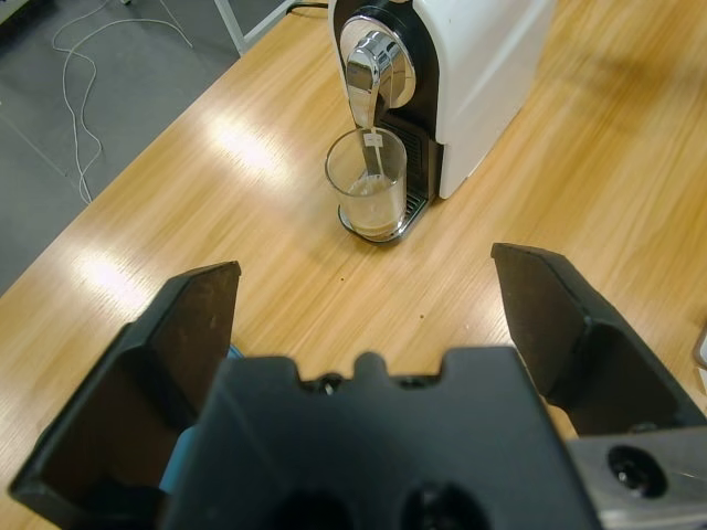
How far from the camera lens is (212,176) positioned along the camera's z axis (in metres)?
0.44

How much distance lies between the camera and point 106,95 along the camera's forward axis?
170.8 centimetres

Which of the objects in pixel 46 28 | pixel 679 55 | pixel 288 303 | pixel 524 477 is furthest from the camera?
pixel 46 28

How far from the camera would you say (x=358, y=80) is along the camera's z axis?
23.2 cm

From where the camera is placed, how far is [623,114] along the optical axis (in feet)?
1.24

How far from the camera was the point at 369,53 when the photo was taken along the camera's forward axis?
0.22 metres

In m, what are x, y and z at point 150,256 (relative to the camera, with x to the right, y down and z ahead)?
(-0.266, -0.037, 0.414)

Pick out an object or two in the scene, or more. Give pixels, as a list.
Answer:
- clear glass (368, 187)

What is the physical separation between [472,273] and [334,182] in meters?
0.17

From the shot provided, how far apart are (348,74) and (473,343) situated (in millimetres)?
255

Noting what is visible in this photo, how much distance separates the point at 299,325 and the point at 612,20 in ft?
1.91

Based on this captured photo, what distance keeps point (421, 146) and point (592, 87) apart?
0.938ft

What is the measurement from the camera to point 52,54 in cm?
193.3

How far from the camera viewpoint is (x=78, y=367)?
377 mm

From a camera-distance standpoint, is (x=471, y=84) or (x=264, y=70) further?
(x=264, y=70)

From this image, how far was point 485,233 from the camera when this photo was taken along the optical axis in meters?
0.36

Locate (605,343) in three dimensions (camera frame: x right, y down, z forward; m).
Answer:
(0.055, 0.013, 0.073)

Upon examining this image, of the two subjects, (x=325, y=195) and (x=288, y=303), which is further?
(x=325, y=195)
